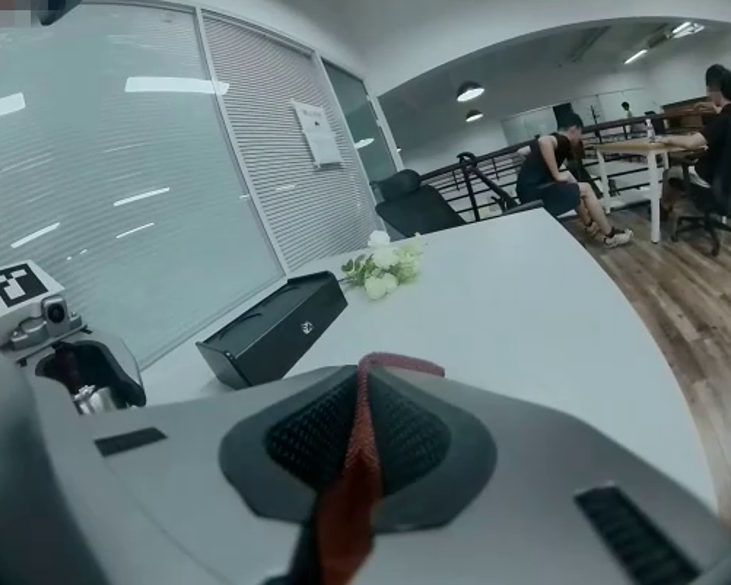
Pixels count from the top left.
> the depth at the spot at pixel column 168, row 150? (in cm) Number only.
56.7
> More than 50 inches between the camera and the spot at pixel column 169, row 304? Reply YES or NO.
NO
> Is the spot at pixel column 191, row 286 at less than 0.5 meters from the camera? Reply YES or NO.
NO
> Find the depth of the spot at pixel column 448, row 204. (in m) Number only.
1.226
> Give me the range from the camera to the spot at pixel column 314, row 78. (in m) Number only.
1.272
